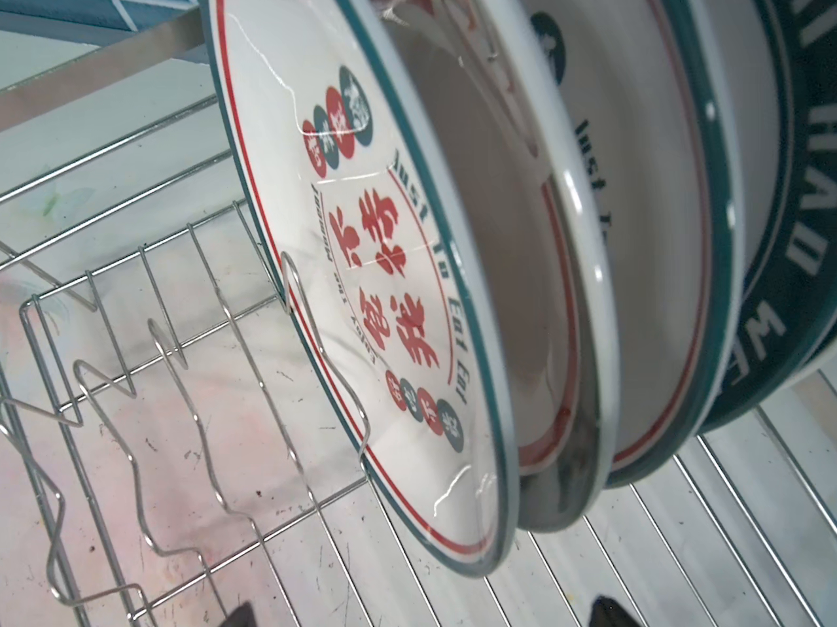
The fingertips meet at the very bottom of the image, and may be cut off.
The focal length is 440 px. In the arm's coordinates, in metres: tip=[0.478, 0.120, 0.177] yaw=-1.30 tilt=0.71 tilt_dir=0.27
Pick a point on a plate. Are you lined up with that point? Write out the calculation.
Plate: at (349, 186)
Going straight down, the gripper lands at: (412, 542)
Error right in the picture ~ -0.021 m
Error up in the picture ~ 0.119 m
Picture right, in the arm's axes = (cos(yaw), sin(yaw)) = (cos(-1.30), sin(-1.30)) = (0.267, -0.964)
Picture up, in the arm's axes = (-sin(yaw), cos(yaw)) = (0.964, 0.267)
Move = error right * picture right + error up * picture up = -0.021 * (0.267, -0.964) + 0.119 * (0.964, 0.267) = (0.109, 0.052) m
New position = tip + move = (0.478, 0.120) + (0.109, 0.052) = (0.587, 0.172) m
Distance to move = sqrt(0.109**2 + 0.052**2) = 0.121 m
Lined up (within 0.02 m)? 0.121 >= 0.02, so no
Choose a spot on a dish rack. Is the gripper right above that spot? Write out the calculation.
Dish rack: at (156, 412)
Going straight down, the gripper lands at: (412, 542)
Error right in the picture ~ -0.153 m
Error up in the picture ~ 0.069 m
Picture right, in the arm's axes = (cos(yaw), sin(yaw)) = (cos(-1.30), sin(-1.30)) = (0.267, -0.964)
Picture up, in the arm's axes = (-sin(yaw), cos(yaw)) = (0.964, 0.267)
Move = error right * picture right + error up * picture up = -0.153 * (0.267, -0.964) + 0.069 * (0.964, 0.267) = (0.026, 0.166) m
New position = tip + move = (0.478, 0.120) + (0.026, 0.166) = (0.504, 0.286) m
Distance to move = sqrt(0.026**2 + 0.166**2) = 0.168 m
Lined up (within 0.02 m)? 0.168 >= 0.02, so no
